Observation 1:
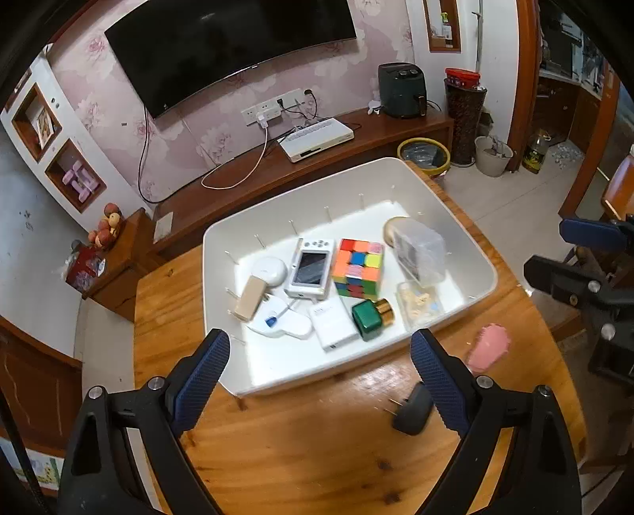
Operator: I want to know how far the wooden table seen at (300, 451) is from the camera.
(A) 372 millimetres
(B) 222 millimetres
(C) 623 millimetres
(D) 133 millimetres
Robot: (B) 222 millimetres
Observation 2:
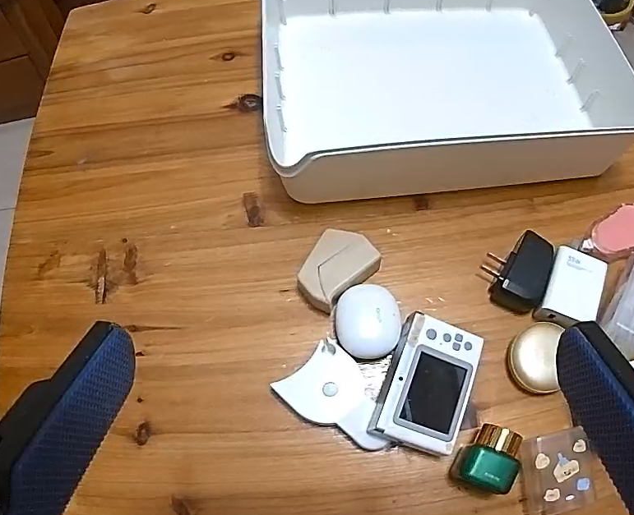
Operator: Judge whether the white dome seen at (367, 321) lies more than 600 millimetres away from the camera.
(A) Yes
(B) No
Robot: (B) No
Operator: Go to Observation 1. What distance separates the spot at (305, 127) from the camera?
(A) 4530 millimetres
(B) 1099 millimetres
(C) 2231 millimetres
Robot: (B) 1099 millimetres
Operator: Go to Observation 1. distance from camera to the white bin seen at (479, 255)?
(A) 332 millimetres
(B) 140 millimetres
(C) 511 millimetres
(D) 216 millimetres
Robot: (D) 216 millimetres
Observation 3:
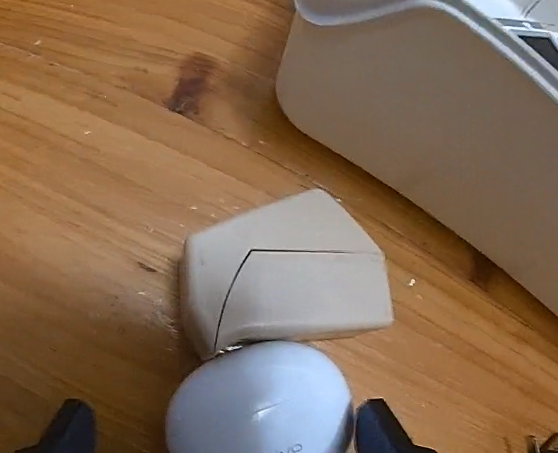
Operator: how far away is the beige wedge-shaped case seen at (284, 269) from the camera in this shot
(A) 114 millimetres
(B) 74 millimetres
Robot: (A) 114 millimetres
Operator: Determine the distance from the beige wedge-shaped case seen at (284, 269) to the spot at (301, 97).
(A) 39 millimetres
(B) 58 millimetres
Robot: (B) 58 millimetres
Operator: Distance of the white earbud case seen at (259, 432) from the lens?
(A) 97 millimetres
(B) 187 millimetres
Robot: (A) 97 millimetres
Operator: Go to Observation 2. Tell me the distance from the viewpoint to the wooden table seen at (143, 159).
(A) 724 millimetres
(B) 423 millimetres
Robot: (B) 423 millimetres
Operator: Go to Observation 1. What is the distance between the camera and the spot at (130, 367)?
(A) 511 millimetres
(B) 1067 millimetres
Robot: (B) 1067 millimetres
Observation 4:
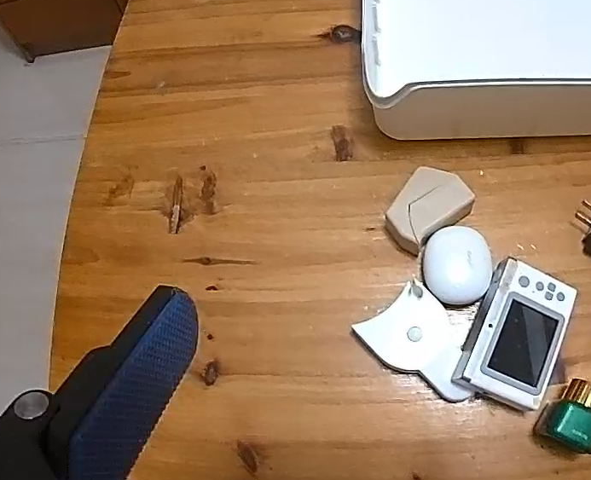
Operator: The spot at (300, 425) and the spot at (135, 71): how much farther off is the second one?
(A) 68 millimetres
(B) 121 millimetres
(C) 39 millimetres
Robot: (B) 121 millimetres
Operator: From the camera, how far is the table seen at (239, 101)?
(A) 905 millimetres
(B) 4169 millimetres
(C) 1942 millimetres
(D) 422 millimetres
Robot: (D) 422 millimetres
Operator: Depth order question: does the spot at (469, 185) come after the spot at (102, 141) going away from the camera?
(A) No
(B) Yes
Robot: (A) No
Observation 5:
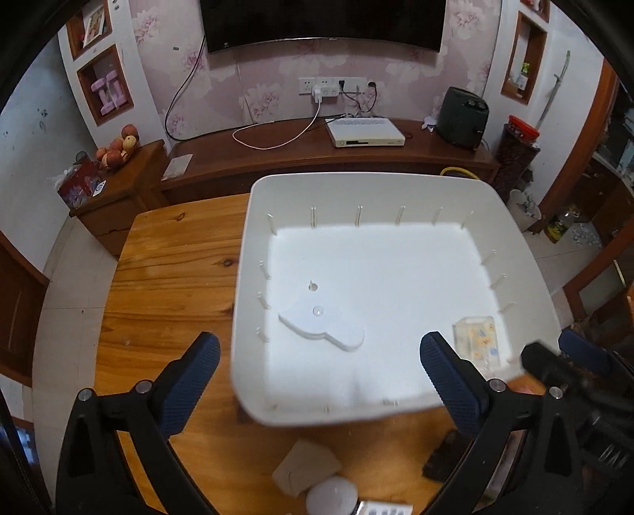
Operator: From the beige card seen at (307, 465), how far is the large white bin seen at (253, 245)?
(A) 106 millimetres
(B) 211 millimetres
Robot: (B) 211 millimetres
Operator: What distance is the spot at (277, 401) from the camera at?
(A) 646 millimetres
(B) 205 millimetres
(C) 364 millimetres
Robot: (B) 205 millimetres
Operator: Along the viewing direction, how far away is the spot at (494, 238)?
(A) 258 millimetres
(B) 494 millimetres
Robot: (A) 258 millimetres
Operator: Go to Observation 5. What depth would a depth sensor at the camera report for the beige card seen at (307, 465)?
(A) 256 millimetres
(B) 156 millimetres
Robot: (B) 156 millimetres
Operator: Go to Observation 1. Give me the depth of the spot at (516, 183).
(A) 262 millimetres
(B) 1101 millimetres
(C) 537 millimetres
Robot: (B) 1101 millimetres
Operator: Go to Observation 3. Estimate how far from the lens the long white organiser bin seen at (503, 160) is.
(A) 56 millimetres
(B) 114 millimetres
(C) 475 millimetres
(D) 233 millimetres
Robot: (B) 114 millimetres
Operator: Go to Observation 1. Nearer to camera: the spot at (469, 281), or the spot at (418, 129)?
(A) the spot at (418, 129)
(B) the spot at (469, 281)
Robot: (B) the spot at (469, 281)
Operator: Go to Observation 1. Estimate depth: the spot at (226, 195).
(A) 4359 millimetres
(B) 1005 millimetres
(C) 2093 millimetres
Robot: (B) 1005 millimetres
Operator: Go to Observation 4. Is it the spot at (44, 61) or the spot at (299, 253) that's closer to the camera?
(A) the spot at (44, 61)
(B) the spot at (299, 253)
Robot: (B) the spot at (299, 253)
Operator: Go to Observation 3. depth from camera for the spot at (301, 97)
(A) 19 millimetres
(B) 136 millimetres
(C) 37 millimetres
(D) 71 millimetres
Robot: (B) 136 millimetres
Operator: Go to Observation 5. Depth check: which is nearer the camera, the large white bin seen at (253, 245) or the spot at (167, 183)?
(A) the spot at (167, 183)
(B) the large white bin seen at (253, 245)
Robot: (B) the large white bin seen at (253, 245)
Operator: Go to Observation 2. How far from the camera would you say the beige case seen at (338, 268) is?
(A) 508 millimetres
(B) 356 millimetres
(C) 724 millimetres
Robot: (B) 356 millimetres
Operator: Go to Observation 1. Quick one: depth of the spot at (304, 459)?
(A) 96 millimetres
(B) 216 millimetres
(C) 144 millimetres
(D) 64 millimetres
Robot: (B) 216 millimetres
